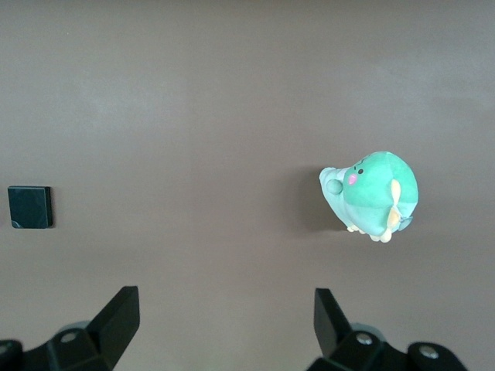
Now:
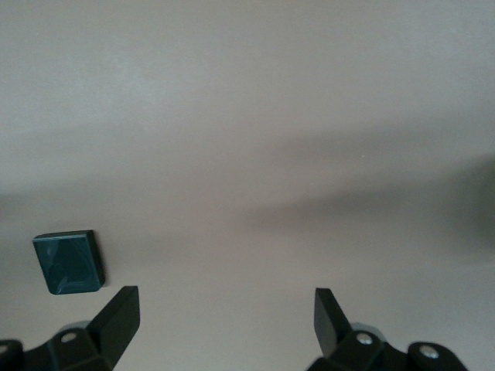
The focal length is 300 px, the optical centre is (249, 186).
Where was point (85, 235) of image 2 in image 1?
[43, 189]
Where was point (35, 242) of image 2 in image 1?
[8, 189]
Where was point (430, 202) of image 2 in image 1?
[268, 193]
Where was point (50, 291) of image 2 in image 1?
[12, 225]
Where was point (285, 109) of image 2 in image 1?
[179, 124]
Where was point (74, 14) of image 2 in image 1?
[60, 54]
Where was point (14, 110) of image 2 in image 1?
[12, 104]
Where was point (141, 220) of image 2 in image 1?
[82, 184]
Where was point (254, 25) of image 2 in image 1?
[164, 74]
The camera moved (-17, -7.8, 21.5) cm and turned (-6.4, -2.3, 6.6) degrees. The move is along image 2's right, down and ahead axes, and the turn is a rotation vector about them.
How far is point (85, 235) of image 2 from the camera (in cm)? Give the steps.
In image 1: (43, 189)
Lens distortion: small
Without the rotation = (43, 189) rotated by (6.4, 2.3, -6.6) degrees = (60, 178)
Shift in y = 178 - 235 = -57 px
Pixels from centre = 178 - 186 = -8 px
Depth = (focal length * move down - pixels from centre * move ahead) / shift = (300 * (-7.8) - (-8) * 21.5) / (-57) = (-2340 - (-172)) / (-57) = -2168 / (-57) = 38.0 cm
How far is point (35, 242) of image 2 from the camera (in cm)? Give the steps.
In image 1: (8, 189)
Lens distortion: small
Without the rotation = (8, 189) rotated by (6.4, 2.3, -6.6) degrees = (27, 182)
Shift in y = 182 - 242 = -60 px
Pixels from centre = 182 - 186 = -4 px
Depth = (focal length * move down - pixels from centre * move ahead) / shift = (300 * (-7.8) - (-4) * 21.5) / (-60) = (-2340 - (-86)) / (-60) = -2254 / (-60) = 37.6 cm
